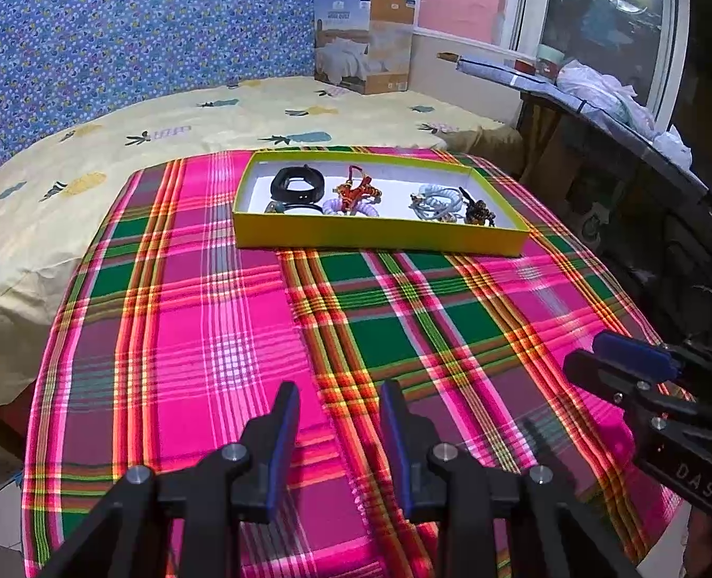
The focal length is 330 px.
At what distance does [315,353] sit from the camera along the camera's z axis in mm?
193

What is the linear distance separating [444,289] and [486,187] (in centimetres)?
18.9

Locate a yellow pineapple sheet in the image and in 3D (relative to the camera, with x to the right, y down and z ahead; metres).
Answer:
[78,193], at (-0.553, -0.206, 0.452)

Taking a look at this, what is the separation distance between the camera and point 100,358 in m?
0.160

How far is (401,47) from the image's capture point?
3.980 ft

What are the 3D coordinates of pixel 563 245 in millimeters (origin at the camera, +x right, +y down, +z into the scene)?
(263, -58, 347)

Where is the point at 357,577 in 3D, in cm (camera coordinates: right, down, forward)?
(0.3, 12.9, 10.2)

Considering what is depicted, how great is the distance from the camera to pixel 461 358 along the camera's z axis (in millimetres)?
207

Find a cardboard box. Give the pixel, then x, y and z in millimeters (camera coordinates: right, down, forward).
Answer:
(366, 40), at (63, -1075, 1094)

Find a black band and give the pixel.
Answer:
(296,182)

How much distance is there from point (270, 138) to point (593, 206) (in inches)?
50.42

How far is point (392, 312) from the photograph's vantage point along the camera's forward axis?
0.228 m

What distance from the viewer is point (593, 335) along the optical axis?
0.240 m

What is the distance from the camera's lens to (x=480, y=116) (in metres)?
1.186

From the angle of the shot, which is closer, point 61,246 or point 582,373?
point 582,373

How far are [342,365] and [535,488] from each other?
5.53 inches

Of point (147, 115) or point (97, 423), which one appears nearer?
point (97, 423)

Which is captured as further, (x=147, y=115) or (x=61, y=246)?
(x=147, y=115)

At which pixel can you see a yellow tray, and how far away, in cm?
(374, 237), 26.9 cm

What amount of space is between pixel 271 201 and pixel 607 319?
372 millimetres

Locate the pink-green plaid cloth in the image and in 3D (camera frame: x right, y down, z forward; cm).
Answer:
(236, 340), at (-7.5, 3.2, 19.2)

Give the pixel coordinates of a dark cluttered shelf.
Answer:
(659, 156)

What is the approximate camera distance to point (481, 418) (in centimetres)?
17.4
